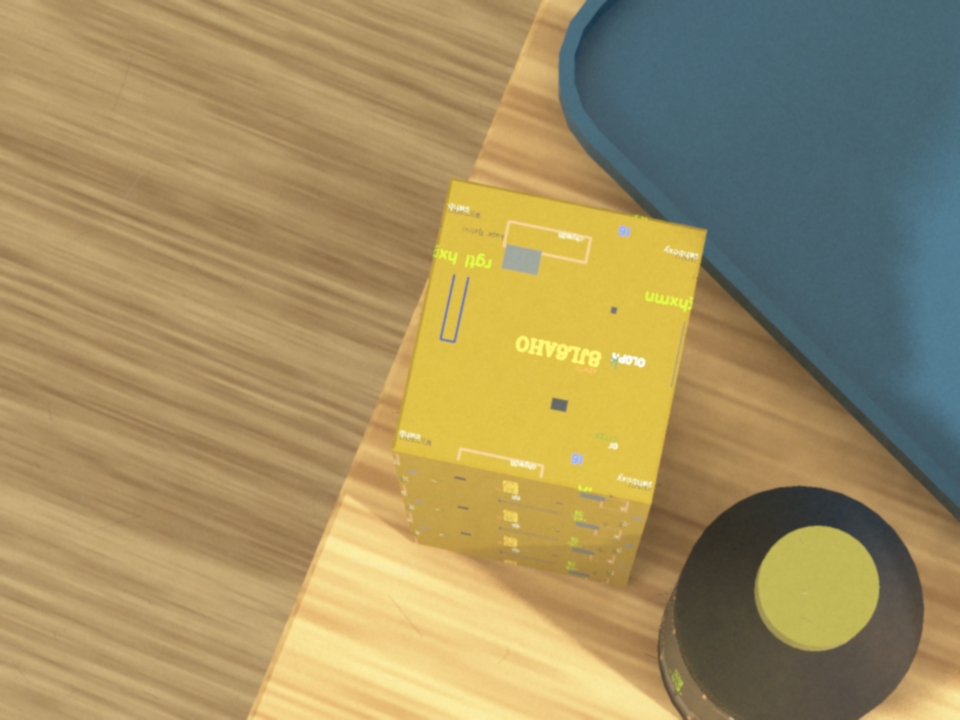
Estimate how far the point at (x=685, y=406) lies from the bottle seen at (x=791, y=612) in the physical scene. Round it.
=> 20 centimeters
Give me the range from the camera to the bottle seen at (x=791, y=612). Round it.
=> 86 centimeters
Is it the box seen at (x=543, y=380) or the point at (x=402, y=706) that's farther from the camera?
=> the point at (x=402, y=706)
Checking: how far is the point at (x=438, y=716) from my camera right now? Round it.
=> 104 centimeters
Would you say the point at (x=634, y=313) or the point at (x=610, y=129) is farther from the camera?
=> the point at (x=610, y=129)
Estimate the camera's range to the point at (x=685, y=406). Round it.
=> 106 centimeters
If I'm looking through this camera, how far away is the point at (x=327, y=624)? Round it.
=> 105 centimeters
